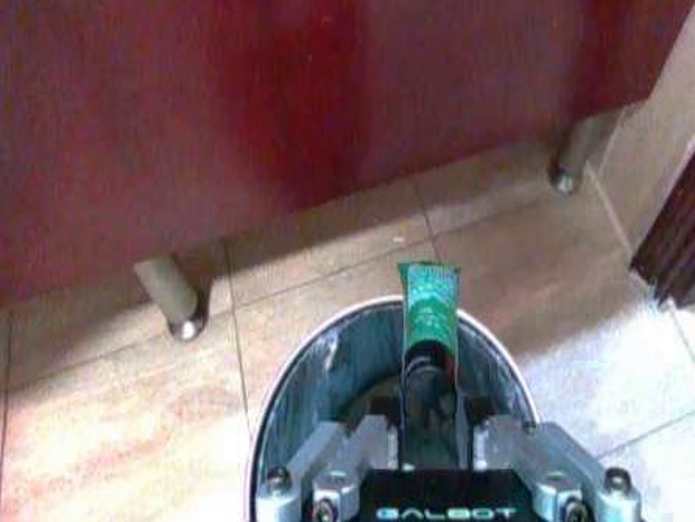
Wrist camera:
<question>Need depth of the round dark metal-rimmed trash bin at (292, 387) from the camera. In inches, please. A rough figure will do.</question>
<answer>~17 inches</answer>
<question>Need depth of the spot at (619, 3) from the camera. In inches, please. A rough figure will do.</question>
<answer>~18 inches</answer>
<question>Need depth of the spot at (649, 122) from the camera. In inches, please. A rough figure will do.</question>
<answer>~23 inches</answer>
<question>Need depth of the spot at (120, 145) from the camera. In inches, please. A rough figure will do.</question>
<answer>~17 inches</answer>
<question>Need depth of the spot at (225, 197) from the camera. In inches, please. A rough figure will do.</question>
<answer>~20 inches</answer>
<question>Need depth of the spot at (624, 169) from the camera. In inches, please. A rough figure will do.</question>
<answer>~26 inches</answer>
